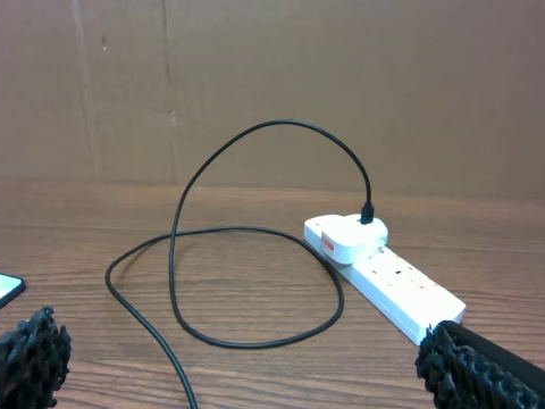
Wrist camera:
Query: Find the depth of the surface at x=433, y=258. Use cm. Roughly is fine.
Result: Approximately 46cm.
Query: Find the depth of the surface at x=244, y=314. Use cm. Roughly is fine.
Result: Approximately 36cm.
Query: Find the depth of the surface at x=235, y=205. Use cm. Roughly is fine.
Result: Approximately 57cm.
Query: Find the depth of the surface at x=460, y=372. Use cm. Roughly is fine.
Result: Approximately 9cm.
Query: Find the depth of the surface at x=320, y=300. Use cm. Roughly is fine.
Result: Approximately 38cm.
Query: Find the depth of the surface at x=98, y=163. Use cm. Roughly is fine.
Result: Approximately 63cm.
